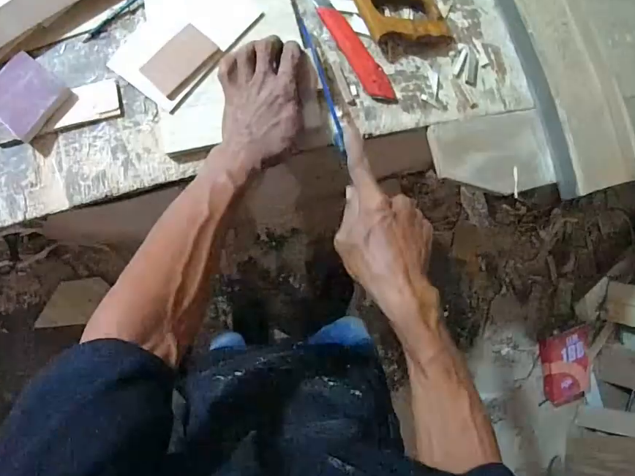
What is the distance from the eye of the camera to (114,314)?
0.912 ft

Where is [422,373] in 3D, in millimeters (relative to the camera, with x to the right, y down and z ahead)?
(90, 111, 356)

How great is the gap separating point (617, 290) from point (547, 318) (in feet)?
1.18

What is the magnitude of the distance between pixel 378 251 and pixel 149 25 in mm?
373

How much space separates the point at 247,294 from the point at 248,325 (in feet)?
0.32

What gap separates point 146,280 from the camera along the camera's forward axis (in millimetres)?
299

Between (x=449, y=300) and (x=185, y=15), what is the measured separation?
4.106 ft

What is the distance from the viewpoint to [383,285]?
36.5 centimetres

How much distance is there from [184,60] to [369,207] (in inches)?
10.20

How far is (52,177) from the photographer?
1.479ft

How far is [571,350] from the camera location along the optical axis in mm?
1400

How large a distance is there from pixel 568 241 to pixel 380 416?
135.8 cm

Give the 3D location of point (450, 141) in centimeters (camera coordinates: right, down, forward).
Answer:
(16.4, -11.7, 52.4)

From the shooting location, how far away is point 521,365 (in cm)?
145.9

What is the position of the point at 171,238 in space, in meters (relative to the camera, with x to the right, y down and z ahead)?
(-0.111, 0.001, 0.329)

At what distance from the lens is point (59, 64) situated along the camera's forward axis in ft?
1.49

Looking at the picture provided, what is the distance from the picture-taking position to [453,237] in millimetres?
1456

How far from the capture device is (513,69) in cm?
54.8
